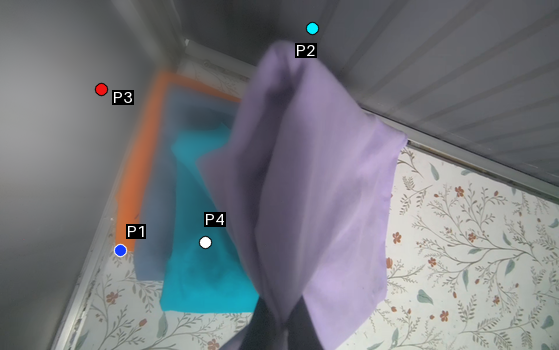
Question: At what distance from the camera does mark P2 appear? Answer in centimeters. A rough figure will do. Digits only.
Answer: 23

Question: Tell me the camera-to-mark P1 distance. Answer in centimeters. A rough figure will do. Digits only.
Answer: 23

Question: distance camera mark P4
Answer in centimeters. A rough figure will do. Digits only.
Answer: 19

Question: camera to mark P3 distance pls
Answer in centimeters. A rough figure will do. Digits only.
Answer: 23

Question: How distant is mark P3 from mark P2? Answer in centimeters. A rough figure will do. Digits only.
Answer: 26

